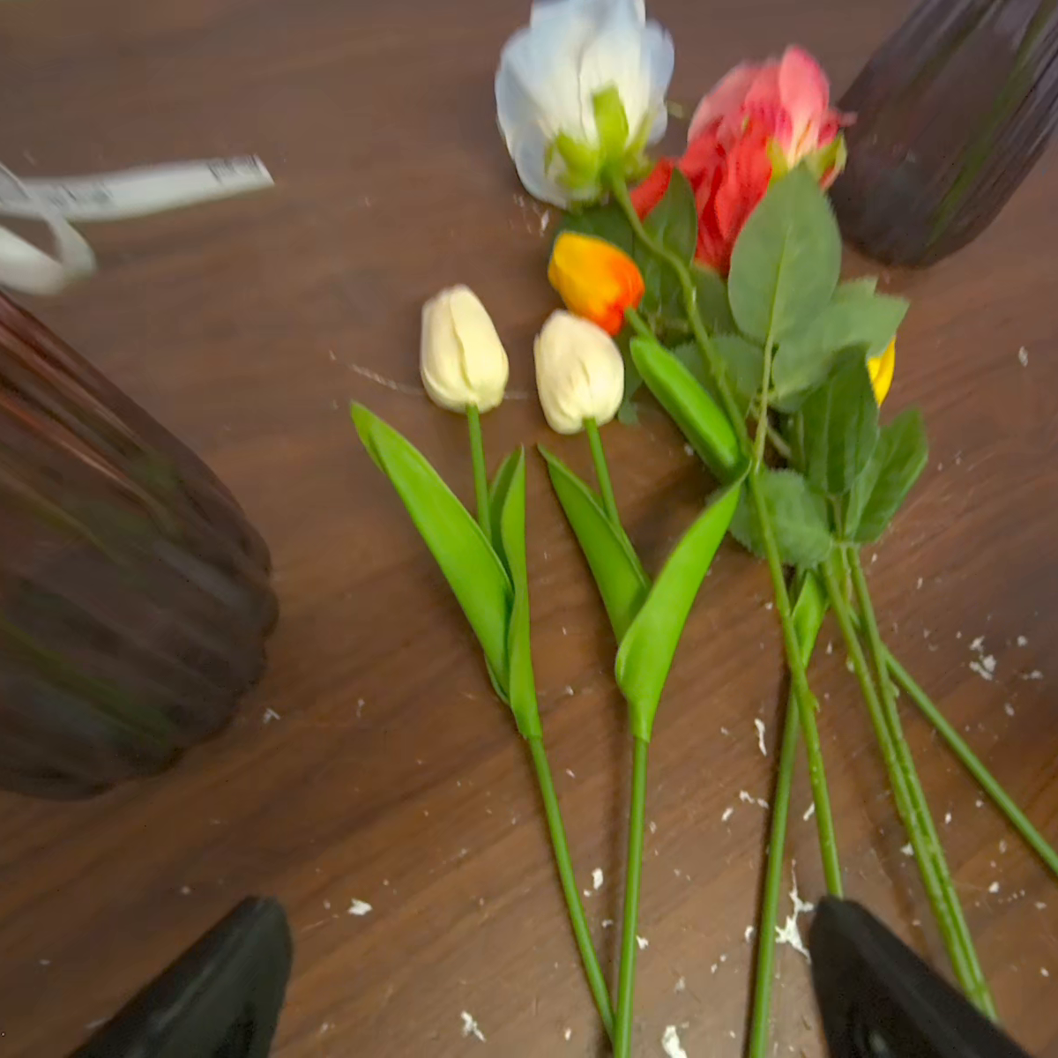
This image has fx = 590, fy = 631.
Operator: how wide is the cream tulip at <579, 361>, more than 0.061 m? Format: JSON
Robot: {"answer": false}
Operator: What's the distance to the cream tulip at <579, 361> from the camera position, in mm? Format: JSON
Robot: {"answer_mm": 238}
